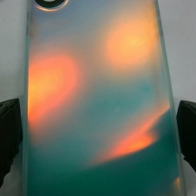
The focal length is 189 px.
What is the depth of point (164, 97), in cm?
8.6
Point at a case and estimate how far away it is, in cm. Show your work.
Location: (96, 87)
Edge pixels: (27, 104), (173, 104)
Apparent size = 173 - 27 = 146 px
True size ~ 6.6 cm
Depth = focal length * true size / apparent size = 189 * 6.6 / 146 = 8.5 cm
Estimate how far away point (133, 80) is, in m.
0.087
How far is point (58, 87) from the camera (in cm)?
8.5
